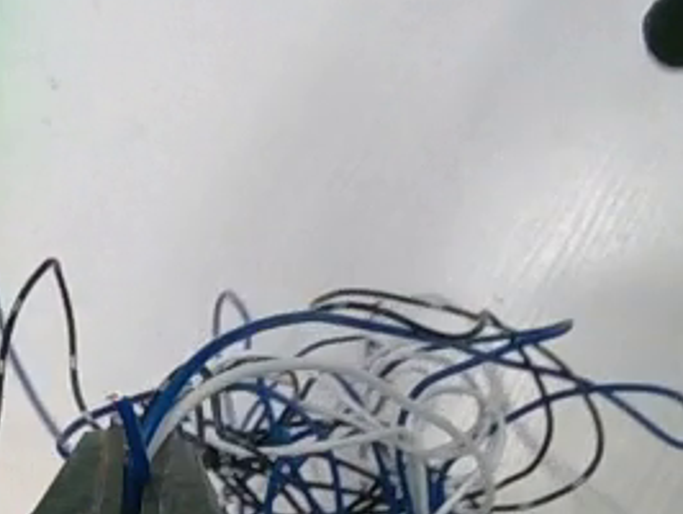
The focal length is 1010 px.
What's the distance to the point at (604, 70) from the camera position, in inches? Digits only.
16.4
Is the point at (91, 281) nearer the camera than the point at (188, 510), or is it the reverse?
point at (188, 510)
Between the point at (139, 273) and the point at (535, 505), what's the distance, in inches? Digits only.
6.9
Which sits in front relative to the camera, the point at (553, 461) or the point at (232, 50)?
point at (553, 461)
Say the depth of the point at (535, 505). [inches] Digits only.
13.9
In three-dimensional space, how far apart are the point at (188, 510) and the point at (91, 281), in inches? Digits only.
12.4
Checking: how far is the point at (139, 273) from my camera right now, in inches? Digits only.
16.0
